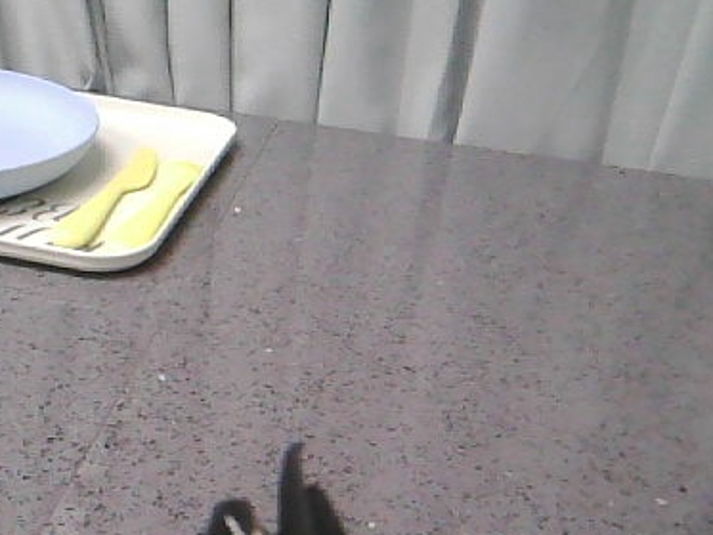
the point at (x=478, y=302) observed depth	524 millimetres
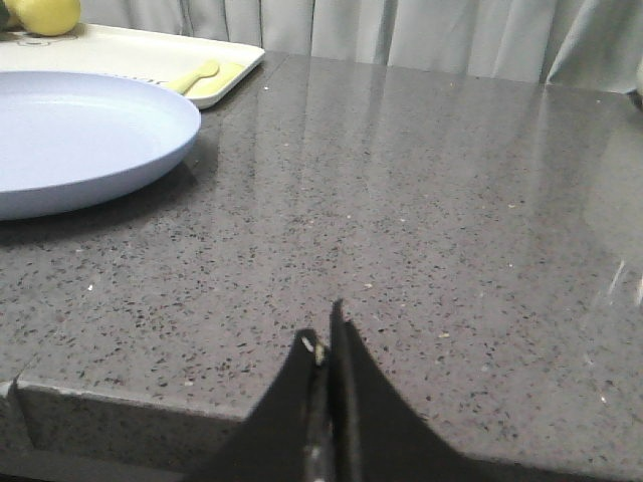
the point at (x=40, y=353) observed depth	193 millimetres
